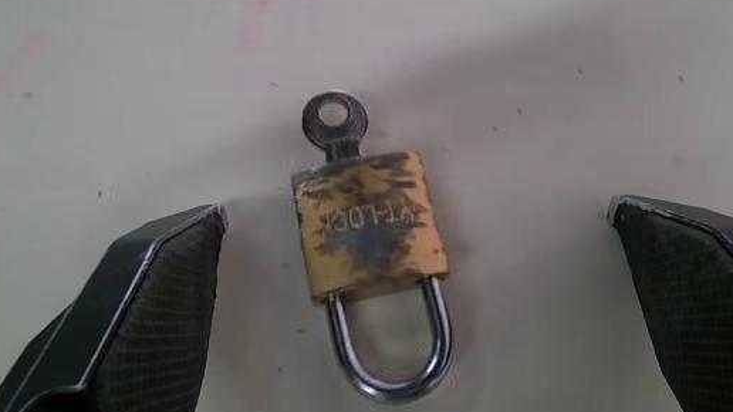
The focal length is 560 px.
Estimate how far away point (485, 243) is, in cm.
10.2
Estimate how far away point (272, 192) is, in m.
0.106
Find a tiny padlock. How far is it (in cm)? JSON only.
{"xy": [371, 240], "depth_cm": 9.2}
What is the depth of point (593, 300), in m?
0.098
